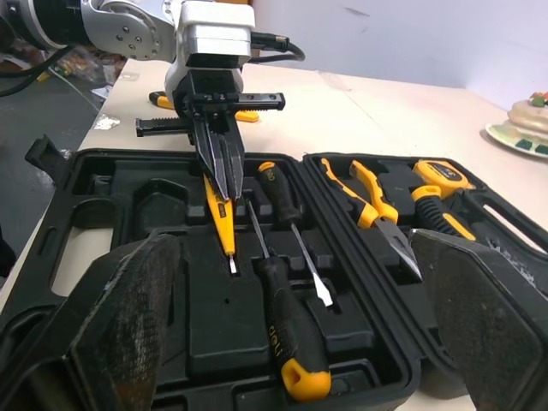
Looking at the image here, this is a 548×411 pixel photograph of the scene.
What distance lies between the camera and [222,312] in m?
0.183

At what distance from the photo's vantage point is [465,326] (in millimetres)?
73

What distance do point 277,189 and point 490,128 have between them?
48.1 centimetres

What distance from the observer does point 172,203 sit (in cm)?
26.6

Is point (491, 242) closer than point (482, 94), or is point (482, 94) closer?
point (491, 242)

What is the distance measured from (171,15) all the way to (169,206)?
16.4 cm

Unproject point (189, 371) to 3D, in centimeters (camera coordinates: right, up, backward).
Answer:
(-3.9, -7.9, -16.0)

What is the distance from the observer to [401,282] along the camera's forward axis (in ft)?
0.749

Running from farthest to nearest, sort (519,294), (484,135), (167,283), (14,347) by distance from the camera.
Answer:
(484,135)
(14,347)
(167,283)
(519,294)

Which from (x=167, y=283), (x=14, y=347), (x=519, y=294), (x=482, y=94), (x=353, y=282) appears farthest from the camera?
(x=482, y=94)

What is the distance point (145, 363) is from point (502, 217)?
38.7 centimetres

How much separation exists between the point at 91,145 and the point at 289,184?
0.642 feet

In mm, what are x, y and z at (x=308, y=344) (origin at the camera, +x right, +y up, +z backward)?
(18, -69, -168)

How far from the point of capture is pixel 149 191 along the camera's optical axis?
0.886ft

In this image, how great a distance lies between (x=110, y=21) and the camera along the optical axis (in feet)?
0.938

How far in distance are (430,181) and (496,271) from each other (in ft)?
0.948

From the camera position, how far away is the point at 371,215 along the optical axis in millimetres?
268

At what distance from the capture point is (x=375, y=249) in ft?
0.793

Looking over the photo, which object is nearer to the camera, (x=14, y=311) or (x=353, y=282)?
(x=14, y=311)

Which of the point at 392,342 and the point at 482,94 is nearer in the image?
the point at 392,342

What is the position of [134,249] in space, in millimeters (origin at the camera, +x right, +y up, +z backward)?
(-31, -10, -77)

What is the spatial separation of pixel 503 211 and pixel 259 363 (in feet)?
0.912

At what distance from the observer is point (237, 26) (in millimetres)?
218
